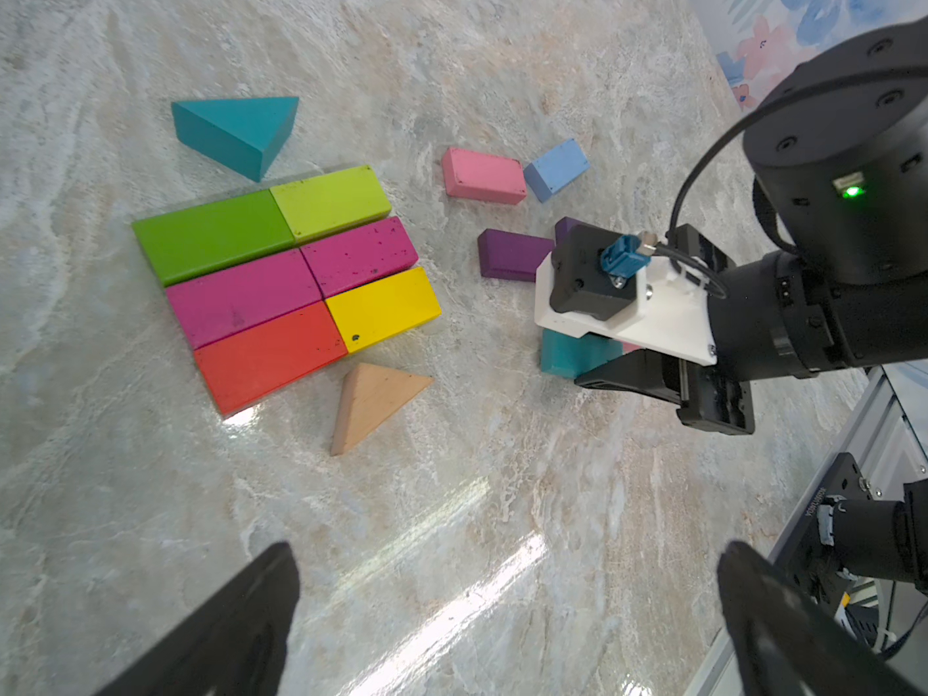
**Question:** The six-block coloured slab at (246,294), relative to the gripper: left side or right side?
**Answer:** left

**Question:** How far ahead of your fingertips is the teal triangle block, counting only the way the gripper faces? (Unit: metres)
**Answer:** 0.168

**Question:** How do I reposition the tool tip sideways and up or down so it's aimed at the teal triangle block? (Unit: metres)
**Answer:** left 0.134, up 0.063

**Question:** How much further along its pointing direction must the tool tip go to reach the level of the six-block coloured slab at (246,294)? (Unit: metres)
**Answer:** 0.130

